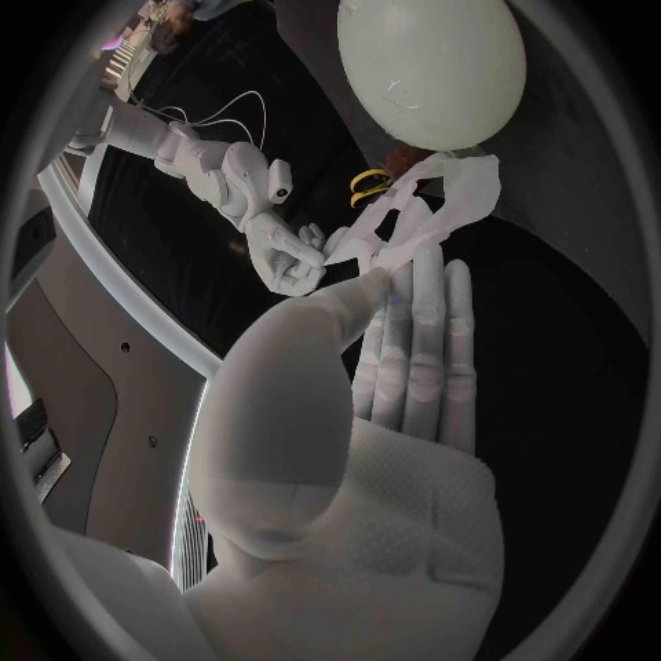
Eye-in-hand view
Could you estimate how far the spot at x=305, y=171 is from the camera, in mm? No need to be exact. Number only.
769

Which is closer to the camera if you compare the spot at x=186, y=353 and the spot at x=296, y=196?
spot at x=296, y=196

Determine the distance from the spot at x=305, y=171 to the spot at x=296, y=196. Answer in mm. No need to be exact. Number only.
108

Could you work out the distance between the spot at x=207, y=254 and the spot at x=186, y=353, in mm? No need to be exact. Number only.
526

